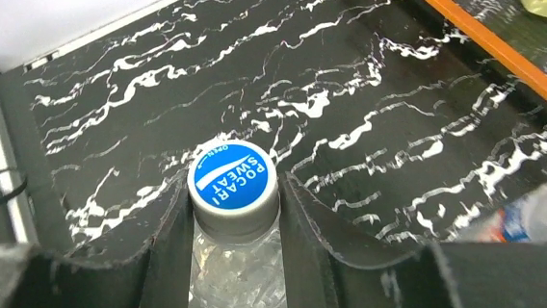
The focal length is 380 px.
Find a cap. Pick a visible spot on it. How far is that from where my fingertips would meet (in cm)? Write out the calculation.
Where the fingertips would meet: at (238, 180), depth ≈ 14.9 cm
Cap: at (231, 175), depth ≈ 12.1 cm
Ahead = object depth - fingertip depth = 12.1 - 14.9 = -2.8 cm
Right of the fingertips ≈ -0.2 cm
Down from the fingertips ≈ -0.5 cm
Total distance = √(ahead² + right² + down²) = √((-2.8)² + (-0.2)² + (-0.5)²) = 2.9 cm
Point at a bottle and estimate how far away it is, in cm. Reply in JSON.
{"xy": [242, 232], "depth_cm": 12.1}
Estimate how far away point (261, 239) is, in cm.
13.0
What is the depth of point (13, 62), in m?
0.538
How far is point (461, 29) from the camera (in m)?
0.435
